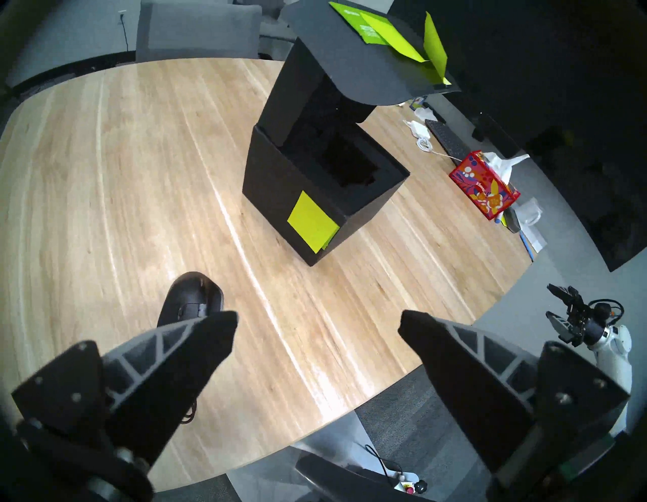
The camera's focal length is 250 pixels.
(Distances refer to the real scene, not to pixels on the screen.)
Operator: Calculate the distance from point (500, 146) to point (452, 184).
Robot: around 14.2 inches
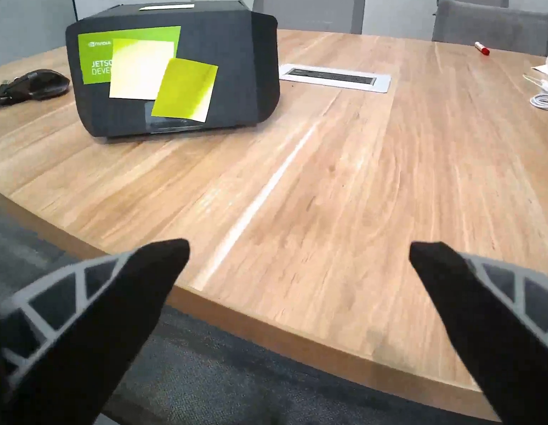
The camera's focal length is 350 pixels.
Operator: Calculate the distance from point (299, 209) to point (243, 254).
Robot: around 3.1 inches
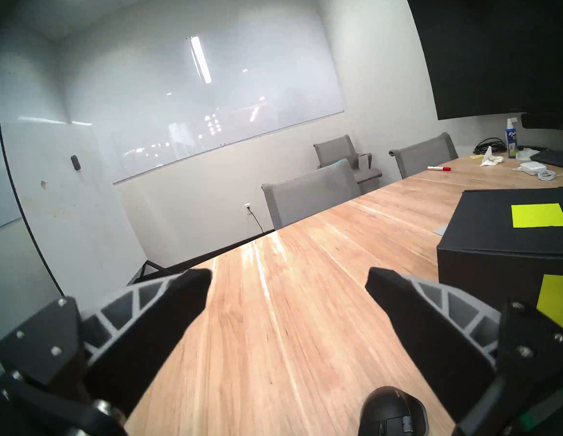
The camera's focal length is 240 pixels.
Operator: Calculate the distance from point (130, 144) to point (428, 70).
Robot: around 109.2 inches
